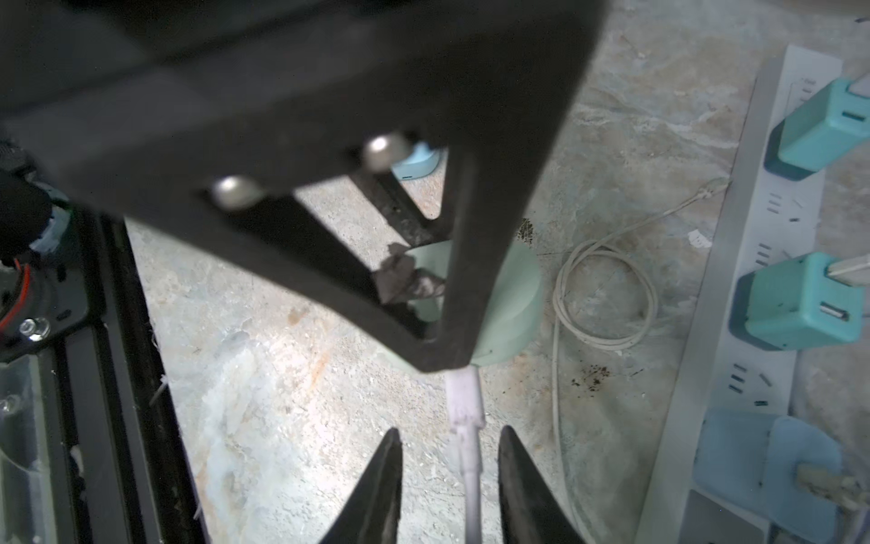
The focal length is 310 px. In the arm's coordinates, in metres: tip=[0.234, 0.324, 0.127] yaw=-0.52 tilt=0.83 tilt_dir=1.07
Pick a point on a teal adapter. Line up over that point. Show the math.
Teal adapter: pixel (795, 308)
Going straight down, the gripper lands at: (447, 418)
Gap right in the image: about 0.175 m
Gap up in the image: about 0.053 m
Image right, in the arm's axes = (cos(yaw), sin(yaw)) = (cos(-0.52), sin(-0.52)) = (0.868, -0.497)
Image up, in the arm's axes = (-sin(yaw), cos(yaw)) = (0.497, 0.868)
Move = gap right * image right + gap up * image up = 0.175 * (0.868, -0.497) + 0.053 * (0.497, 0.868) = (0.178, -0.041) m
Goal = tip + move = (0.234, 0.324) + (0.178, -0.041) = (0.412, 0.283) m
Length of the move = sqrt(0.178^2 + (-0.041)^2) = 0.183 m
Lined up before the move (within 0.02 m)? 0.183 >= 0.02, so no
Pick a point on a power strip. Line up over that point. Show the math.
Power strip: pixel (738, 376)
Going straight down, the gripper lands at: (447, 418)
Gap right in the image: about 0.172 m
Gap up in the image: about 0.025 m
Image right, in the arm's axes = (cos(yaw), sin(yaw)) = (cos(-0.52), sin(-0.52)) = (0.868, -0.497)
Image up, in the arm's axes = (-sin(yaw), cos(yaw)) = (0.497, 0.868)
Move = gap right * image right + gap up * image up = 0.172 * (0.868, -0.497) + 0.025 * (0.497, 0.868) = (0.162, -0.064) m
Goal = tip + move = (0.234, 0.324) + (0.162, -0.064) = (0.396, 0.260) m
Length of the move = sqrt(0.162^2 + (-0.064)^2) = 0.174 m
Lined up before the move (within 0.02 m)? 0.174 >= 0.02, so no
